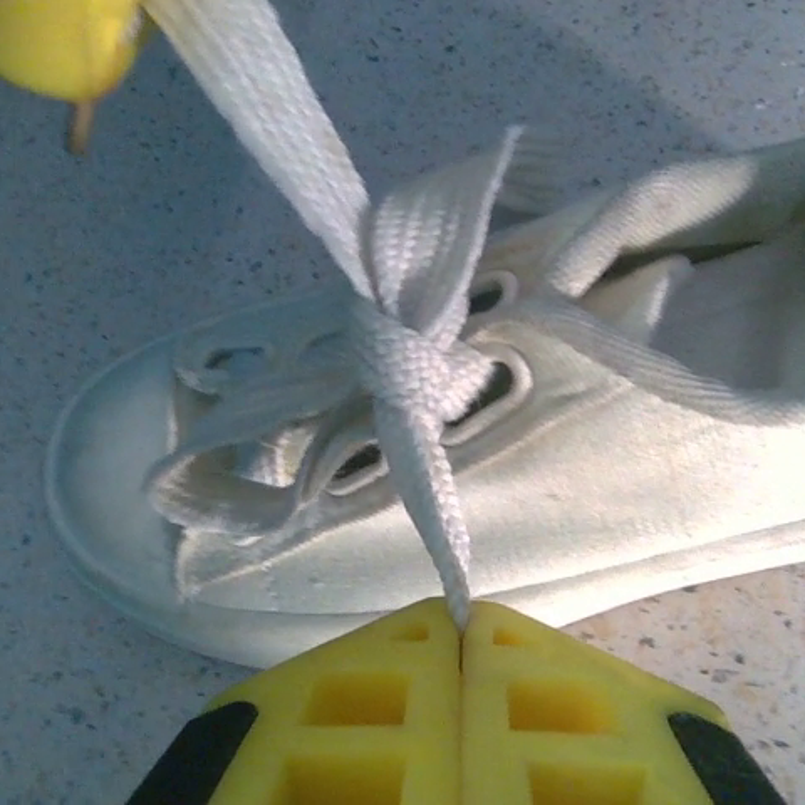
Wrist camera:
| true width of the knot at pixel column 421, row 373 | 1.2 centimetres |
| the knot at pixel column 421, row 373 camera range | 9.6 centimetres |
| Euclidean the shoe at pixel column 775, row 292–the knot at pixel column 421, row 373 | 9.9 centimetres |
